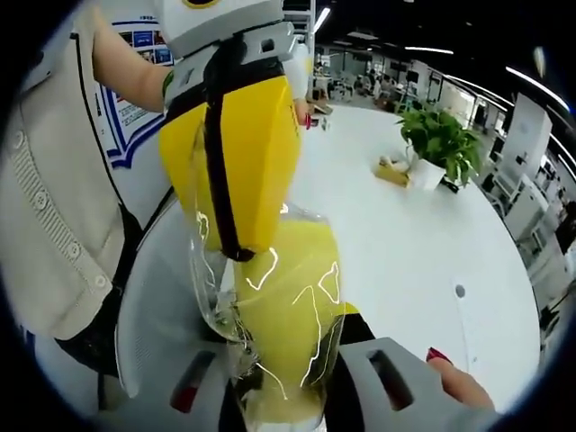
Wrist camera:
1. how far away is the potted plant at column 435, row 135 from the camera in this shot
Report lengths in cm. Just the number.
44.8
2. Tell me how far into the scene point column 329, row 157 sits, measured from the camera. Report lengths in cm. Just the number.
75.3
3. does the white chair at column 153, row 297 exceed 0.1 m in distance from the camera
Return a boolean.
true
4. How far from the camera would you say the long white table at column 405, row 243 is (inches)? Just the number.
17.5
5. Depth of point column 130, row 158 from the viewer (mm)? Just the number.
1053
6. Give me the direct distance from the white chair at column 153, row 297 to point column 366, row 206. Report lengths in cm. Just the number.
58.8
